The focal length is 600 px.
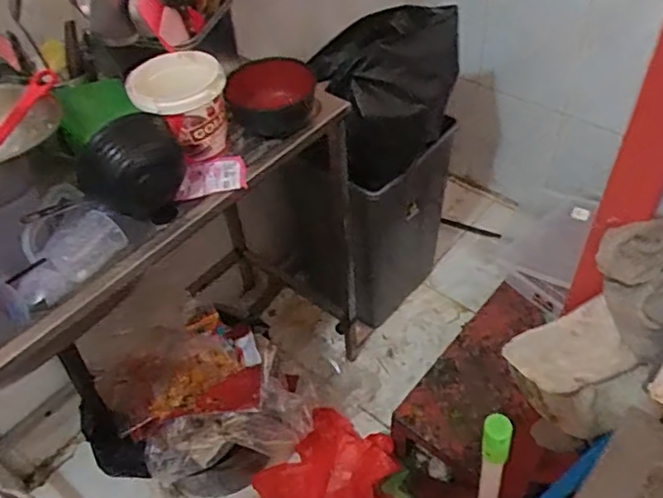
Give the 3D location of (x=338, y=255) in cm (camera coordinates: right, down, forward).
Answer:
(1.8, 1.6, 155.3)

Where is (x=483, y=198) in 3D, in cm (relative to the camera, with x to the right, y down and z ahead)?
(44.0, -14.5, 173.7)

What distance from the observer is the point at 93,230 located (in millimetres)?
778

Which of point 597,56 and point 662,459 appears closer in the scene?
point 662,459

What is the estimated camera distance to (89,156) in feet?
2.466

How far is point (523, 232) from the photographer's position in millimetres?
1418

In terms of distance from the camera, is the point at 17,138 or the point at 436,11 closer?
the point at 17,138

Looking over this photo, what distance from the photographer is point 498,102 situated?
1524 millimetres

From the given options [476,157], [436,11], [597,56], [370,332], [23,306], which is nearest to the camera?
[23,306]

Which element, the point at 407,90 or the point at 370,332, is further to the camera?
the point at 370,332

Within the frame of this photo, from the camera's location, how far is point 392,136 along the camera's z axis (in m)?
1.229

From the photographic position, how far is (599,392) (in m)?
0.625

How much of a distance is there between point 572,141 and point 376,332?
693 millimetres

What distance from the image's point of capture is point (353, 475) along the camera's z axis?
1.222 meters

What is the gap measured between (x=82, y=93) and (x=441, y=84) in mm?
634

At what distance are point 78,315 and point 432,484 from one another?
815mm

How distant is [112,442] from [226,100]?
0.590 m

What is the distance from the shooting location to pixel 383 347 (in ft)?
4.843

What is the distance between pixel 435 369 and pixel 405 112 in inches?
21.05

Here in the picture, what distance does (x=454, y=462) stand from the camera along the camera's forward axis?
1.153m

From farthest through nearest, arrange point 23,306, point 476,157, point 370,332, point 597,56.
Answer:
point 476,157
point 370,332
point 597,56
point 23,306

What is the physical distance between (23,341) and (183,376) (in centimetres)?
37.6

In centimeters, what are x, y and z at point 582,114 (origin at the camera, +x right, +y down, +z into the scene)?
(61.3, -32.8, 146.4)
